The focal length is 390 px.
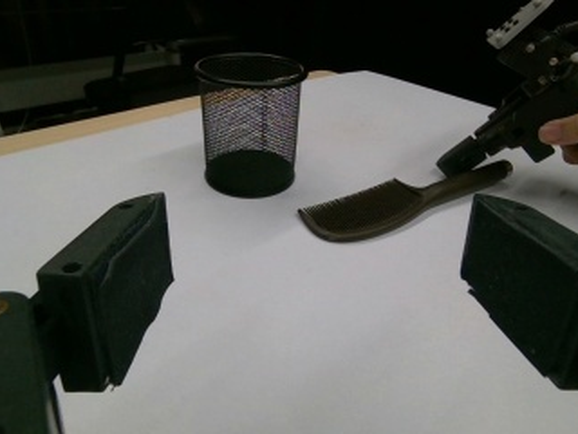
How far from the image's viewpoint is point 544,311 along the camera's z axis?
0.259 ft

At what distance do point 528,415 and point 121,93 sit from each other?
1.096 m

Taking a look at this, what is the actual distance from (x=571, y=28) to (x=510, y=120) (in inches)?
2.93

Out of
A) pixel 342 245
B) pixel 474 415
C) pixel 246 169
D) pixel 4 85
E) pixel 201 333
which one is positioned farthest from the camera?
pixel 4 85

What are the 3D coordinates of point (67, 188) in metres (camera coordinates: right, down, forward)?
(-0.188, -0.024, 0.333)

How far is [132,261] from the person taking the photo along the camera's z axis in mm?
82

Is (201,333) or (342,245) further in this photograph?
(342,245)

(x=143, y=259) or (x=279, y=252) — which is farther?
(x=279, y=252)

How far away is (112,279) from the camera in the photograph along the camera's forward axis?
7.4 cm

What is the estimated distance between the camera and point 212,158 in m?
0.331

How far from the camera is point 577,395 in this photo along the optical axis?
20.1 centimetres

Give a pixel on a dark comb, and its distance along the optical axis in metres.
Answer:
(380, 207), 0.328 metres

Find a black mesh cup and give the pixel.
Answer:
[250, 123]

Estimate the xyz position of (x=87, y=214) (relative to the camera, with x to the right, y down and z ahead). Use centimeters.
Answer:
(-15.7, -0.2, 30.7)

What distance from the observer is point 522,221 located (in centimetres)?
8.7

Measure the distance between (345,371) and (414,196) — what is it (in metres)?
0.185

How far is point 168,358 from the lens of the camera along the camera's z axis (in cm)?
20.6

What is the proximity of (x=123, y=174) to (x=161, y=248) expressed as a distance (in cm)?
29.3

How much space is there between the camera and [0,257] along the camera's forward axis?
261mm
